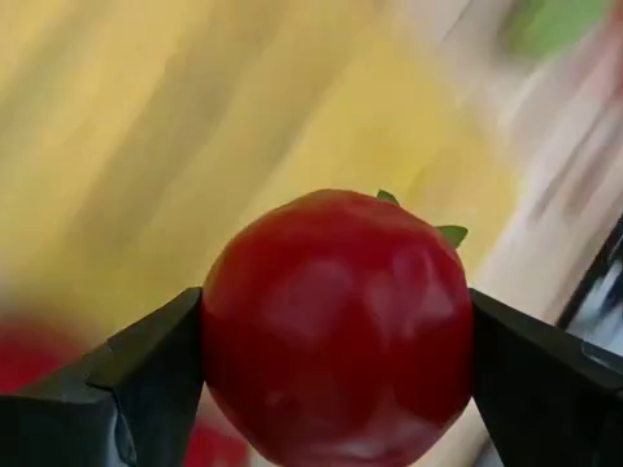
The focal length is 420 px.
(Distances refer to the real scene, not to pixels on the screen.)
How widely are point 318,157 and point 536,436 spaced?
20.9 cm

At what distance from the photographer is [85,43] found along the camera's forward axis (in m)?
0.196

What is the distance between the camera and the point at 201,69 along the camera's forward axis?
222mm

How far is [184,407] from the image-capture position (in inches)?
3.30

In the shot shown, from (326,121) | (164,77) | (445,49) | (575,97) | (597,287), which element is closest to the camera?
(164,77)

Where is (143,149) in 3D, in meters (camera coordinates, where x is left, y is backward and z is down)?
(0.089, -0.217, -0.044)

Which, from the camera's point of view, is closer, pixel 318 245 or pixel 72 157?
pixel 318 245

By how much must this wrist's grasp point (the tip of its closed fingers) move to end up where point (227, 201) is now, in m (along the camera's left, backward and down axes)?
(0.054, -0.133, -0.039)

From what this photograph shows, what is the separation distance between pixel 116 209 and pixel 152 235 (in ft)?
0.077

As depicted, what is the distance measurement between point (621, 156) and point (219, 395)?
462 millimetres

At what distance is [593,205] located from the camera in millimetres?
408

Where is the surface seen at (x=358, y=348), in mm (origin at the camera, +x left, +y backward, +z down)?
(-9, -78, 21)

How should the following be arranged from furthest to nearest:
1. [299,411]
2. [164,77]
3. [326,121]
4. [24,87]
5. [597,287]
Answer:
1. [597,287]
2. [326,121]
3. [164,77]
4. [24,87]
5. [299,411]

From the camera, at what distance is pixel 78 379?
60 mm

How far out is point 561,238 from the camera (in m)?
0.395

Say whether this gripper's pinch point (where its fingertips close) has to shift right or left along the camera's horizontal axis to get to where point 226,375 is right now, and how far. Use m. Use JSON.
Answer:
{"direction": "left", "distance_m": 0.023}

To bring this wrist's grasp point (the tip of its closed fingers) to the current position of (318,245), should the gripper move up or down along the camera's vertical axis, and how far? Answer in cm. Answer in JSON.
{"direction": "up", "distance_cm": 1.8}

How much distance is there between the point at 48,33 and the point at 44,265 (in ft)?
0.365

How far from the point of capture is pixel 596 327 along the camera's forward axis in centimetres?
41.6

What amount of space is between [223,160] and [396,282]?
0.582ft

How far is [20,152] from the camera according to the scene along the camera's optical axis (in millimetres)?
193

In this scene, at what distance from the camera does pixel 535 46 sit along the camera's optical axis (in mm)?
303

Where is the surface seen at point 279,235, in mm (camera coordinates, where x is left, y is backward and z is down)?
(7, -87, 0)

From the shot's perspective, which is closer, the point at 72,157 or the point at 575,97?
the point at 72,157

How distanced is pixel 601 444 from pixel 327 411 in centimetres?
4.3

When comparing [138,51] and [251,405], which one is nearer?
[251,405]

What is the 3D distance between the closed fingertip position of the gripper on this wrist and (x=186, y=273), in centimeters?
15.2
